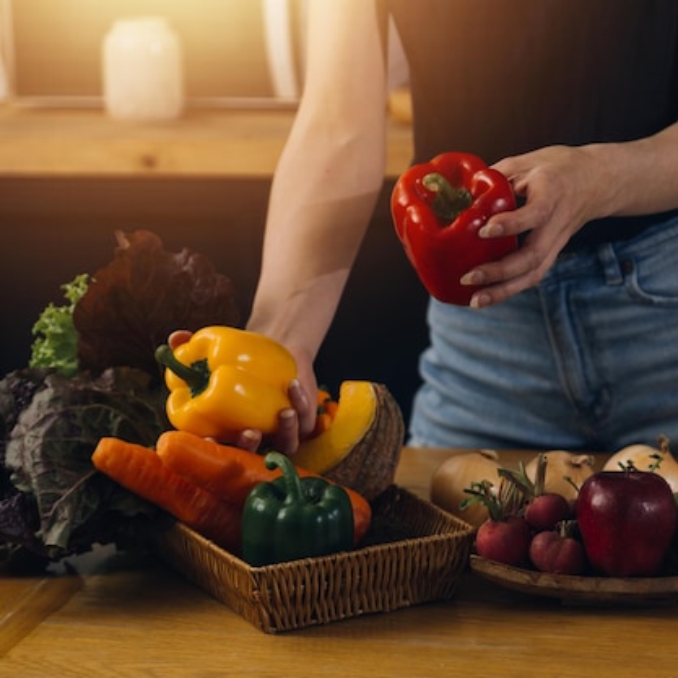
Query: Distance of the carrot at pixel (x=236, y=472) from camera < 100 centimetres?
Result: no
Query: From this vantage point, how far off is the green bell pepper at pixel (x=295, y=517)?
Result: Roughly 179.7 centimetres.
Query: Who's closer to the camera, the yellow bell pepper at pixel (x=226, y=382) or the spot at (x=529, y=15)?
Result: The yellow bell pepper at pixel (x=226, y=382) sits closer.
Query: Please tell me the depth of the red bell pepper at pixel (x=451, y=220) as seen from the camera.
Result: About 190.2 centimetres from the camera.
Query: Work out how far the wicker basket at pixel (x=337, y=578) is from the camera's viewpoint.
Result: Estimated at 180.8 centimetres.
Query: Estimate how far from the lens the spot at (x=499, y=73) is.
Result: Estimated at 228.5 centimetres.
